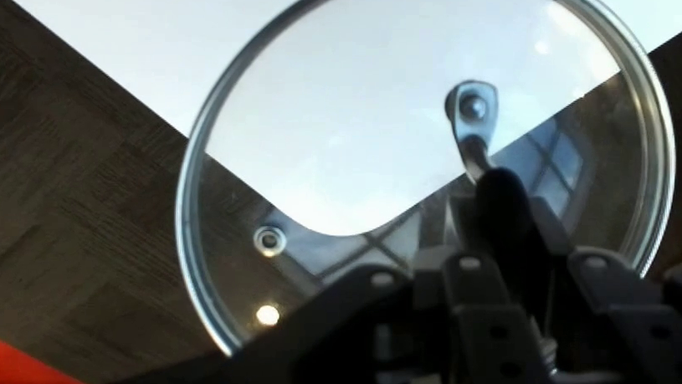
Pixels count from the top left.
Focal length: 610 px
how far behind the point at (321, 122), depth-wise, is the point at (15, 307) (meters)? ~1.085 m.
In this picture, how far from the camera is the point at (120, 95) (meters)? ~1.020 m.
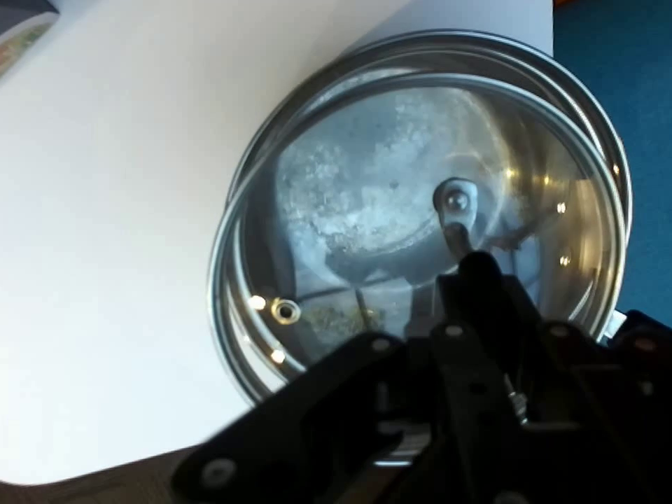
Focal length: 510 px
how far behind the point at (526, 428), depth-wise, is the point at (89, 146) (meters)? ~0.193 m.
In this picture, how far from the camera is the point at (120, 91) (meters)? ~0.270 m.
